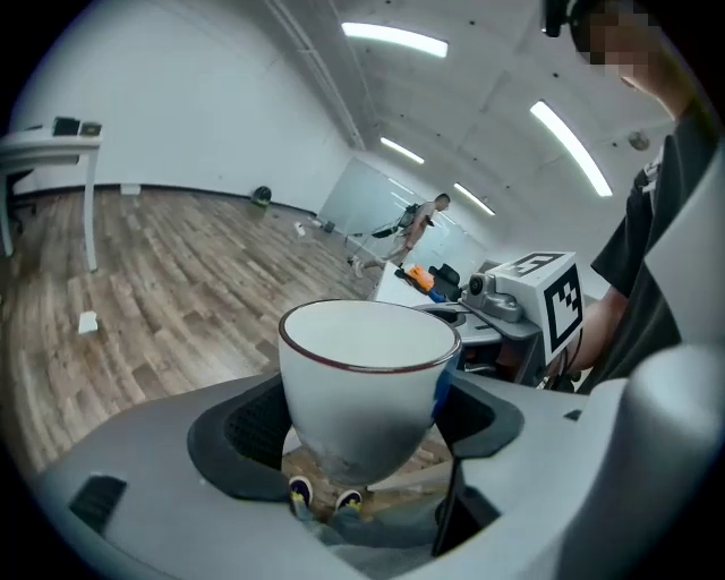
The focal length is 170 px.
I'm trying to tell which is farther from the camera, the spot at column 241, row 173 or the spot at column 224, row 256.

The spot at column 241, row 173.

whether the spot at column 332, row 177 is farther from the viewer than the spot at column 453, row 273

yes

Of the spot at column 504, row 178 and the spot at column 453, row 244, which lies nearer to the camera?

The spot at column 504, row 178, I think.

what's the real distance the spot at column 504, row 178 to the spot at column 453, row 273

Looks like 3.56 metres.

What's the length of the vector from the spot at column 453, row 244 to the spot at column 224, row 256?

Around 5.72 metres, point to point.

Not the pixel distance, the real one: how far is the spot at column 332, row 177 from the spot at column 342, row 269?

Looks like 4.05 metres.

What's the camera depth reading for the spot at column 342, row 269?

About 2.89 metres.

